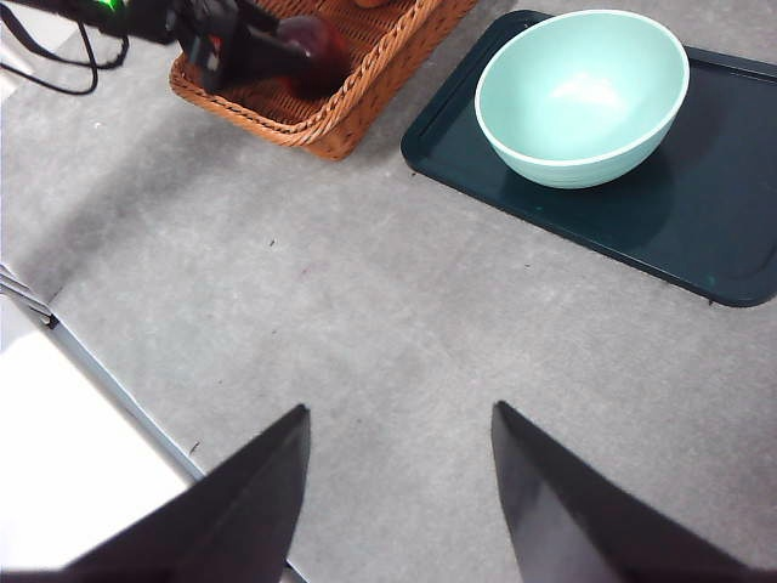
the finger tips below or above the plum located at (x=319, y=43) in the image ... Below.
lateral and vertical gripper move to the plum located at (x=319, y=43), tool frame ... 2.4 in to the left, 3.8 in up.
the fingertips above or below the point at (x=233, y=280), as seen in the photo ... Below.
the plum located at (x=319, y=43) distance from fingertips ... 15.4 in.
